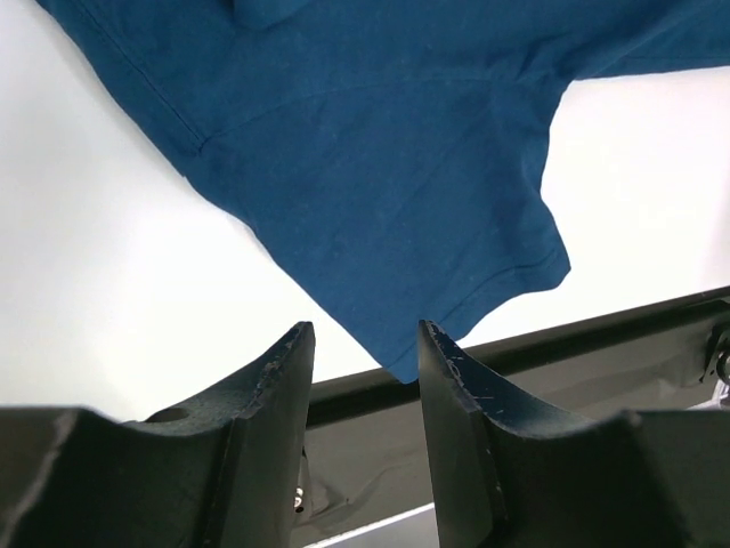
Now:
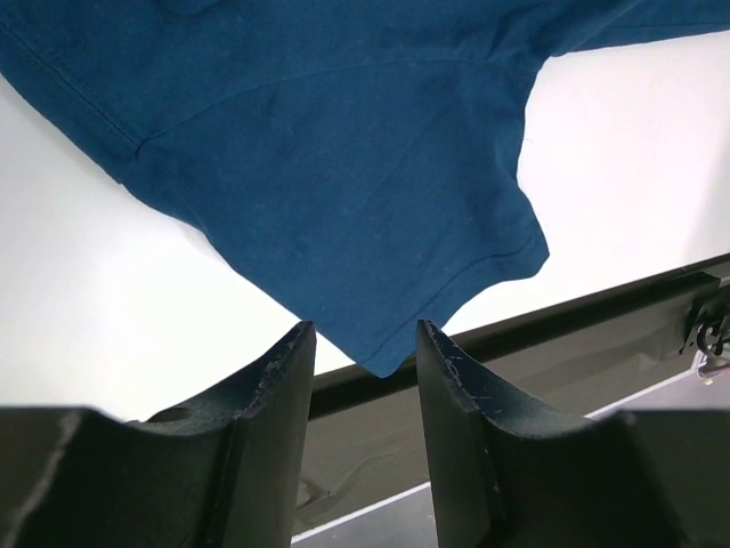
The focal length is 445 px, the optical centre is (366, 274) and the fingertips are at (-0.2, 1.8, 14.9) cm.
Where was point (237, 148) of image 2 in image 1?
[287, 151]
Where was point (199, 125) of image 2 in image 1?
[256, 127]
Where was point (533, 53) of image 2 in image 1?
[558, 76]
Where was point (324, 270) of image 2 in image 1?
[357, 270]
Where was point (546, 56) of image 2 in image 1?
[570, 79]
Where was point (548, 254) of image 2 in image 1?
[569, 267]
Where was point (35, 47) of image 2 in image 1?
[128, 52]
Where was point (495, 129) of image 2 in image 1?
[522, 145]
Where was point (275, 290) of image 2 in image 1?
[312, 287]
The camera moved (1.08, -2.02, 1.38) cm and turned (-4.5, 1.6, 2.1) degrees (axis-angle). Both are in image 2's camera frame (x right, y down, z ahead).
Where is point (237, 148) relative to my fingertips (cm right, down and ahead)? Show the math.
Match in image 1: (287, 151)
Lens distortion: small
Without the rotation = (287, 151) rotated by (4.5, -1.6, -2.1) degrees = (267, 115)
Parallax in y = 115 − 148 = -33 px
Pixels from centre = 115 − 274 = -159 px
Depth = (focal length × move down − pixels from centre × move ahead) / parallax = (445 × (-2.02) − (-159) × 1.38) / (-33) = (-898.9 − (-219.42)) / (-33) = -679.48 / (-33) = 20.6 cm
Right of the camera = (x − centre x) × depth / focal length = (237 − 366) × 20.6 / 445 = -6.0 cm
Down from the camera = (y − centre y) × depth / focal length = (148 − 274) × 20.6 / 445 = -5.8 cm
Offset = (right, down, depth) − fingertips = (-6.0, -5.8, 20.6) − (-0.2, 1.8, 14.9) = (-5.8, -7.6, 5.7) cm
Is that point where the fingertips would close? no
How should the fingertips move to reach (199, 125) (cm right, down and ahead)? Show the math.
Match in image 1: (256, 127)
Lens distortion: small
Without the rotation = (256, 127) rotated by (4.5, -1.6, -2.1) degrees = (233, 90)
Parallax in y = 90 − 125 = -35 px
Pixels from centre = 90 − 274 = -184 px
Depth = (focal length × move down − pixels from centre × move ahead) / parallax = (445 × (-2.02) − (-184) × 1.38) / (-35) = (-898.9 − (-253.92)) / (-35) = -644.98 / (-35) = 18.4 cm
Right of the camera = (x − centre x) × depth / focal length = (199 − 366) × 18.4 / 445 = -6.9 cm
Down from the camera = (y − centre y) × depth / focal length = (125 − 274) × 18.4 / 445 = -6.2 cm
Offset = (right, down, depth) − fingertips = (-6.9, -6.2, 18.4) − (-0.2, 1.8, 14.9) = (-6.7, -8.0, 3.5) cm
Is that point where the fingertips would close? no
